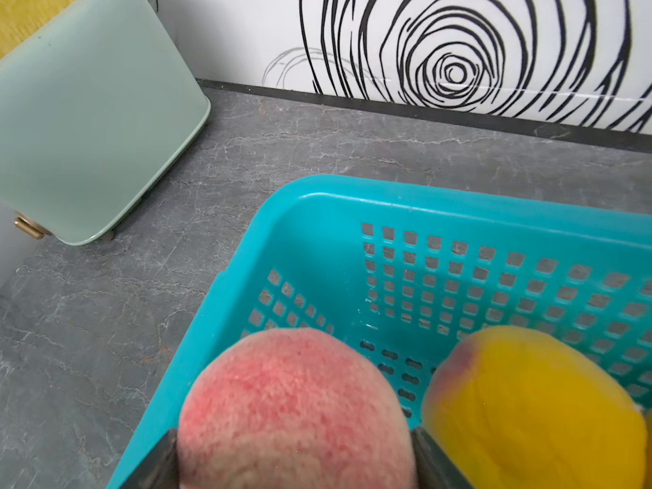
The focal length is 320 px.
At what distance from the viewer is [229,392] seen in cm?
8.2

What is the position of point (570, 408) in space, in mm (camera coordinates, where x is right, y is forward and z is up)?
(86, 126, -54)

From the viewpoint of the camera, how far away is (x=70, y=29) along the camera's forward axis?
0.781ft

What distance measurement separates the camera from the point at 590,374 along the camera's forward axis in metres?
0.13

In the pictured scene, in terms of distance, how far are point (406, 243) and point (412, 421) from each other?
103 mm

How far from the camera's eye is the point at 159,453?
0.08m

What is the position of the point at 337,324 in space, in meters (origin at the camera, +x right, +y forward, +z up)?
(0.006, 0.221, -0.050)

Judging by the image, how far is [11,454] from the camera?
245 millimetres

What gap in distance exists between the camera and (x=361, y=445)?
7.7 cm

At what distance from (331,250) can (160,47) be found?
28.2 centimetres

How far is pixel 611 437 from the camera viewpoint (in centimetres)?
12.3

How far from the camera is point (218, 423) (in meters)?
0.08

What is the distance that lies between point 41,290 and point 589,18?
54.6 centimetres

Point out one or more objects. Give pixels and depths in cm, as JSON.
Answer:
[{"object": "pink peach", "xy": [293, 416], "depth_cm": 7.7}]

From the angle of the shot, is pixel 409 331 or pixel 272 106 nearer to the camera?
pixel 409 331

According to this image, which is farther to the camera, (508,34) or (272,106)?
(272,106)

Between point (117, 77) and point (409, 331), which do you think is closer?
point (409, 331)

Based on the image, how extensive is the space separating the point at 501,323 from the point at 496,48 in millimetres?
229
